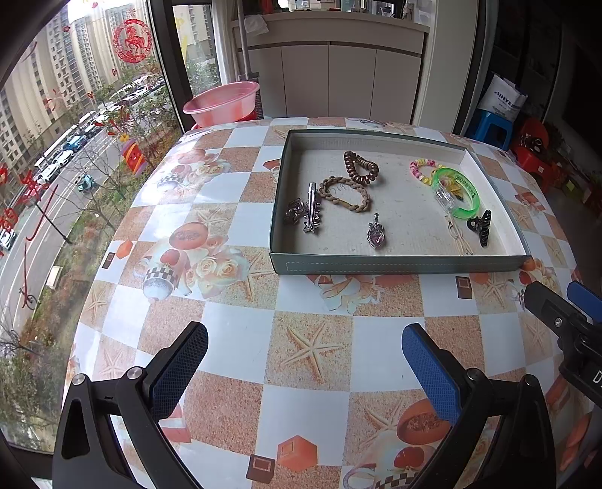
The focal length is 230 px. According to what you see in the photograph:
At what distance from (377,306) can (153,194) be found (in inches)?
13.51

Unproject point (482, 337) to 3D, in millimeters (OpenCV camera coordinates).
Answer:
(173, 77, 166)

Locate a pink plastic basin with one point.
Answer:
[221,102]

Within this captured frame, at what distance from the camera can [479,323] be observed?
0.569 feet

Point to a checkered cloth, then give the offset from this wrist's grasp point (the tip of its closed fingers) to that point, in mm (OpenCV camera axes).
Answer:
(241, 331), offset (-53, 28, 55)

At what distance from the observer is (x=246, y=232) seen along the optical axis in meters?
0.243

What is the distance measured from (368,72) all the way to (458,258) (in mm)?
1476

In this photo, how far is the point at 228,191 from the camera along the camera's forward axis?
0.283 metres

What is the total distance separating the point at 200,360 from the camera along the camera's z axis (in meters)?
0.095

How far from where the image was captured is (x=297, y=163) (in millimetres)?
298

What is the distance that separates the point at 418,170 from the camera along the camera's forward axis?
0.290m

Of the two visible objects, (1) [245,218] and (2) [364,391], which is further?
(1) [245,218]

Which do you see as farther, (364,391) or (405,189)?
(405,189)

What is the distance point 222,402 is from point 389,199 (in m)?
0.271

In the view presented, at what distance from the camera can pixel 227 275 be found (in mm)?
215

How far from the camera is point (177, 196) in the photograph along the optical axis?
28.7cm

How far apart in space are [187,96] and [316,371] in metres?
1.345

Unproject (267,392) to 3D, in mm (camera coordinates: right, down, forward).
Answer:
(-28, 105, 157)

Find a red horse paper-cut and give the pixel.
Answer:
(132,40)

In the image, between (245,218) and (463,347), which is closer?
(463,347)
